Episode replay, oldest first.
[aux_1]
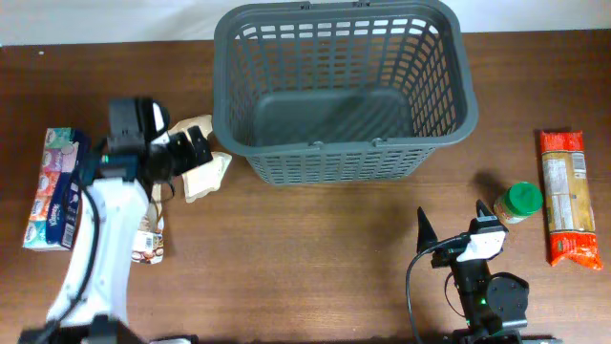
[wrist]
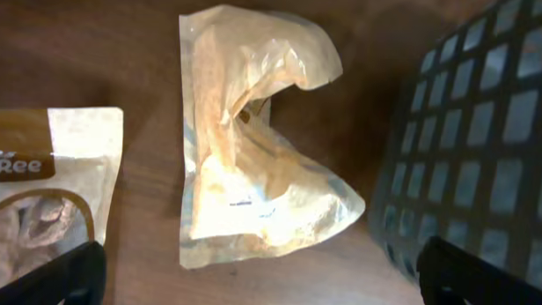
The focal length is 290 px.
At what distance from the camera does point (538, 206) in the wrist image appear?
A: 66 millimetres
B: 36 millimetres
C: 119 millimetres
C
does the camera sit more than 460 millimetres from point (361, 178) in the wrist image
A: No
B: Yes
A
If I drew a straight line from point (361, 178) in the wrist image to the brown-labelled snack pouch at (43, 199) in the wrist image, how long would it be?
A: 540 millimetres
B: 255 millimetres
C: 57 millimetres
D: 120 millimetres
B
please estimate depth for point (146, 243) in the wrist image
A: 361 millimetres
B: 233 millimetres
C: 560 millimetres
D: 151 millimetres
B
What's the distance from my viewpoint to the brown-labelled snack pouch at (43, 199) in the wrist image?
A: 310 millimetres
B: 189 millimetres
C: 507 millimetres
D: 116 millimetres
B
